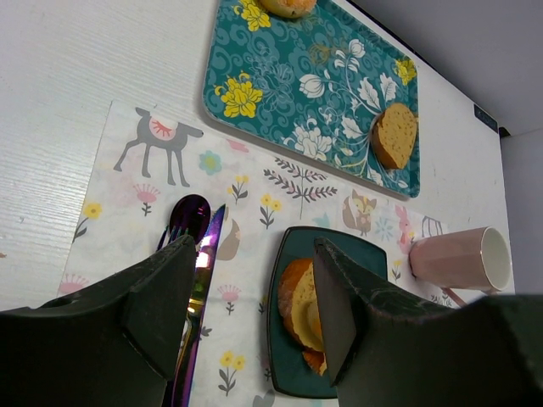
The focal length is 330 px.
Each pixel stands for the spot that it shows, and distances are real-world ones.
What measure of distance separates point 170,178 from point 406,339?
1.011ft

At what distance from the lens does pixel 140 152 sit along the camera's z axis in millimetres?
319

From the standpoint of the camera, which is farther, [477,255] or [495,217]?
[495,217]

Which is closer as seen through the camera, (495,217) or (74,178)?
(74,178)

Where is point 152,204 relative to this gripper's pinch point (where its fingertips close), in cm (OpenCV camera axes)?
(-10.2, -1.9, 16.7)

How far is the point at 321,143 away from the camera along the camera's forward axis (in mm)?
449

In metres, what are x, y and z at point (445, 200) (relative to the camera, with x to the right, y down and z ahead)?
(0.326, -0.011, 0.599)

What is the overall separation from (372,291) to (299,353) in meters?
0.299

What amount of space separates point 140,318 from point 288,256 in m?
0.285

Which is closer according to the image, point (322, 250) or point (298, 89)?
point (322, 250)

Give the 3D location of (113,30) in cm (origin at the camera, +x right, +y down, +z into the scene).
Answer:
(-15.0, -17.4, 32.6)

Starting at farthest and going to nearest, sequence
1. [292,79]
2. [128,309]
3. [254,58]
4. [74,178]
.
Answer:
[292,79] > [254,58] > [74,178] > [128,309]

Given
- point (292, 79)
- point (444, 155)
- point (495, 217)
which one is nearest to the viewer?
point (292, 79)

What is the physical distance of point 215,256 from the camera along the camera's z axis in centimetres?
34.1

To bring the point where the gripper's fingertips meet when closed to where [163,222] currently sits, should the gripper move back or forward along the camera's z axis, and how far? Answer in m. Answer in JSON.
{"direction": "forward", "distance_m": 0.169}

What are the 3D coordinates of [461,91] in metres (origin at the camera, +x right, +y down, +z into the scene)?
(0.435, -0.257, 0.732)

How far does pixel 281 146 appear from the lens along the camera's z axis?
403mm

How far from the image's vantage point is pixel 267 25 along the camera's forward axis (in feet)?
1.425

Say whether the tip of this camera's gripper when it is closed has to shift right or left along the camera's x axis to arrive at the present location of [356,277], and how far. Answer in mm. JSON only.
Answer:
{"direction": "right", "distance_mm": 32}

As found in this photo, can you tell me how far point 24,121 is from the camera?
0.894ft

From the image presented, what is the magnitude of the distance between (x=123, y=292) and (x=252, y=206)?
0.965 ft

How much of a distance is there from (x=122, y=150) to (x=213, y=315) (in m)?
0.181

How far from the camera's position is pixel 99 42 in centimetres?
31.8

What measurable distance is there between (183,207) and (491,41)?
0.652 m

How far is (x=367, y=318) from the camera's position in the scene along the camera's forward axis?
0.228 ft

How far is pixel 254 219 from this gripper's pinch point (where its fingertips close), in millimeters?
224

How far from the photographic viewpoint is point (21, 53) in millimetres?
281
